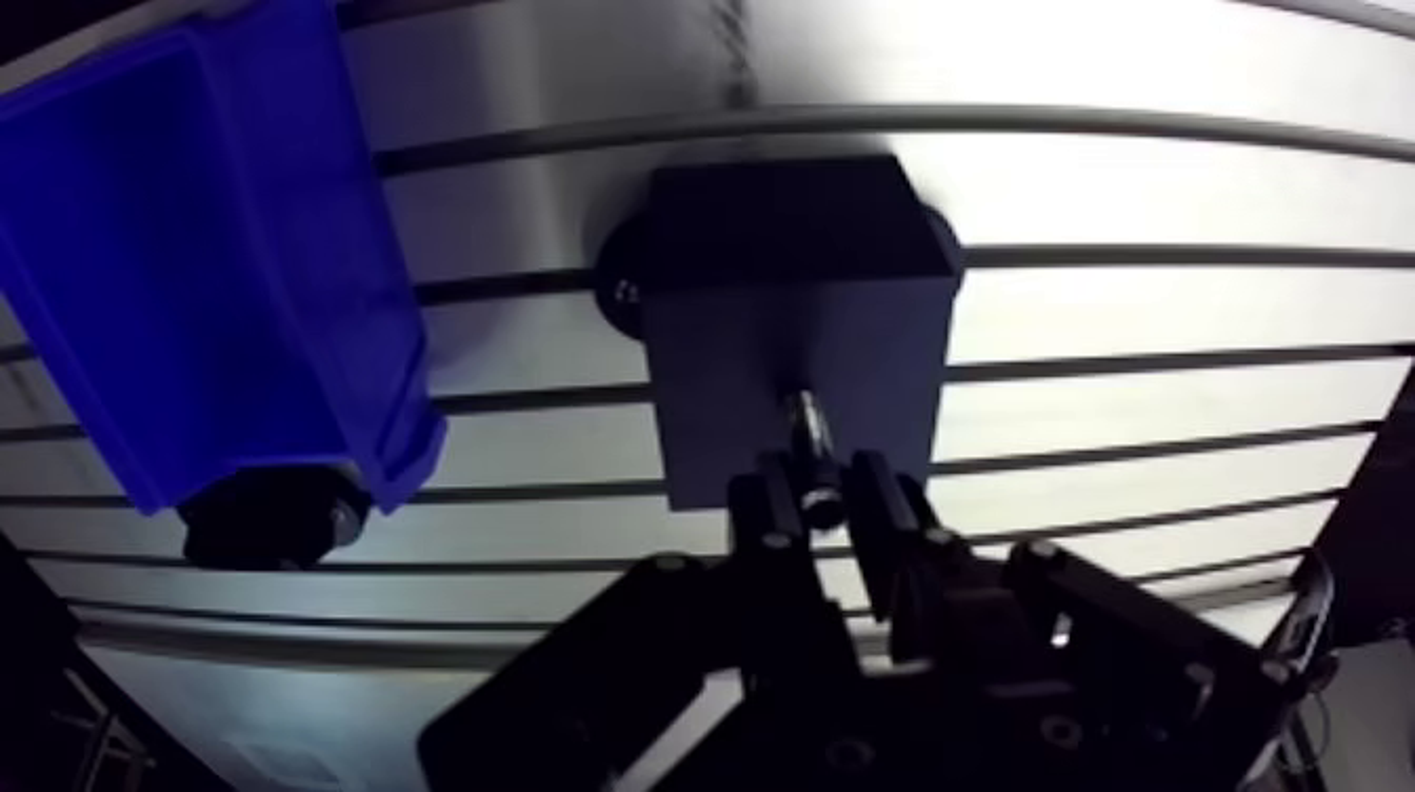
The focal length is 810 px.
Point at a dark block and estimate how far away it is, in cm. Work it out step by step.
Pixel: (784, 295)
Endpoints: (642, 344), (954, 297)
Span in pixels = √((954 - 642)² + (344 - 297)²) = 316 px
True span ≈ 7.5 cm
Distance = focal length × true span / span in pixels = 810 × 7.5 / 316 = 19.2 cm
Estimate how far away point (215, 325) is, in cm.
27.1
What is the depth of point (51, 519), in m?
0.36
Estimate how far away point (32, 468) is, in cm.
33.5
